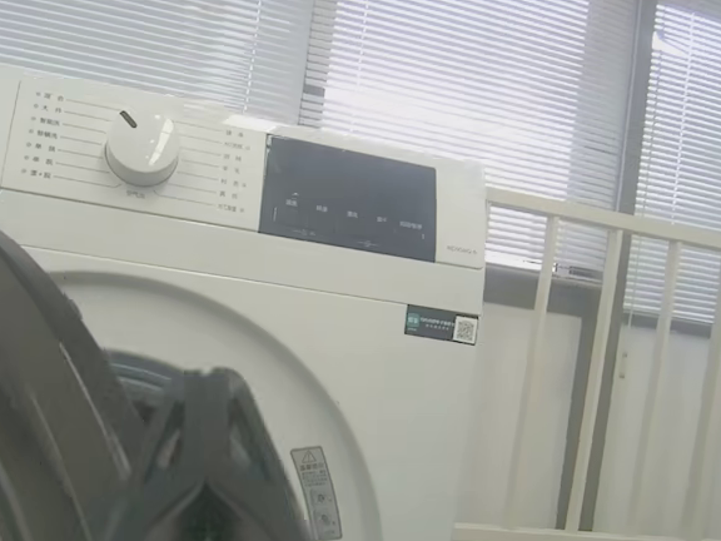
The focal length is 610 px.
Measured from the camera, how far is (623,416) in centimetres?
181.0

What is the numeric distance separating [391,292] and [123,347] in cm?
22.1

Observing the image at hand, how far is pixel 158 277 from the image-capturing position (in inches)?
17.57

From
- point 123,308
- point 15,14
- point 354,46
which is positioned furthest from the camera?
point 354,46

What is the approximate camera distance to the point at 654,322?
1845 mm

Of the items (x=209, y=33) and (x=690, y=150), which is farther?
(x=690, y=150)

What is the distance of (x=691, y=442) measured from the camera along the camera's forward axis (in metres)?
1.86

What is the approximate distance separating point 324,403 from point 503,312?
126.5cm

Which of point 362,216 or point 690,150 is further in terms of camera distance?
point 690,150

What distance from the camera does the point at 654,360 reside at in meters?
1.83

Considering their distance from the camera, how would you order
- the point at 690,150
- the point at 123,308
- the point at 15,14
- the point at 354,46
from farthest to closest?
the point at 690,150
the point at 354,46
the point at 15,14
the point at 123,308

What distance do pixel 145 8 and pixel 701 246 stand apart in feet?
5.20

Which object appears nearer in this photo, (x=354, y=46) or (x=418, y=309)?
(x=418, y=309)

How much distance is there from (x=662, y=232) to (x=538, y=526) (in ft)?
2.75

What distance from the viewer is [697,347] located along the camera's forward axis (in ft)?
6.13

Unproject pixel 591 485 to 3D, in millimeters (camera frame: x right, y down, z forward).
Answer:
(617, 585, 1780)

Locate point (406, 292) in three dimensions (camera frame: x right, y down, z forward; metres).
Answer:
(0.036, 0.019, 0.526)

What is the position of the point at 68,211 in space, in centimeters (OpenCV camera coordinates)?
(-21.1, -4.5, 42.4)

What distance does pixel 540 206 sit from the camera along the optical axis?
166.9 cm

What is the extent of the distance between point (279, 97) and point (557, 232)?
31.81 inches

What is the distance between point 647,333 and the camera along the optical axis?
6.033 ft

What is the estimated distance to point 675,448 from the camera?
1.84 meters

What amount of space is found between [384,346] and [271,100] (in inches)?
48.66
